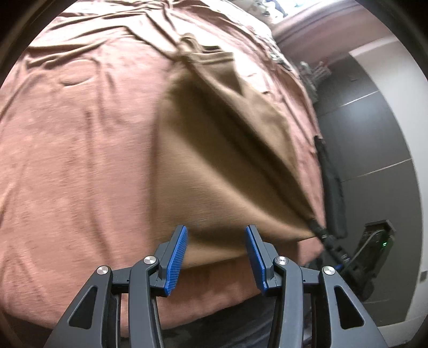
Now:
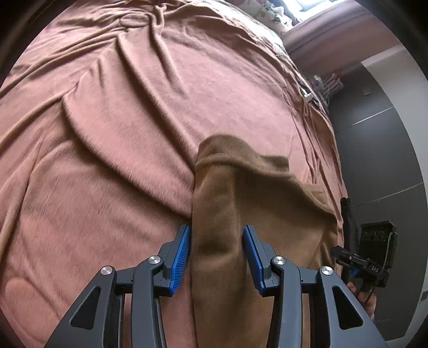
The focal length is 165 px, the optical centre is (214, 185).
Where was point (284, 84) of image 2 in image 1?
[254, 49]
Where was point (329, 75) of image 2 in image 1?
[317, 62]
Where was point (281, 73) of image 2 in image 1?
[253, 42]
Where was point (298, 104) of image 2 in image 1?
[266, 62]
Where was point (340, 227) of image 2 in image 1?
[311, 151]
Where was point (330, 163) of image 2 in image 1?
[300, 108]
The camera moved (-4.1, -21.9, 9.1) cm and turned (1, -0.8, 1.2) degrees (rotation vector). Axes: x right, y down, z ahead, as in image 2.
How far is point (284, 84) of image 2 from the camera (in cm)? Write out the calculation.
Same point in image 1: (254, 49)
Lens distortion: too large to triangulate
Depth ~ 33.7 cm
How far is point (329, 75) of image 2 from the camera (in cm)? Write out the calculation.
Same point in image 1: (317, 62)
Lens distortion: too large to triangulate
Depth ~ 98.6 cm
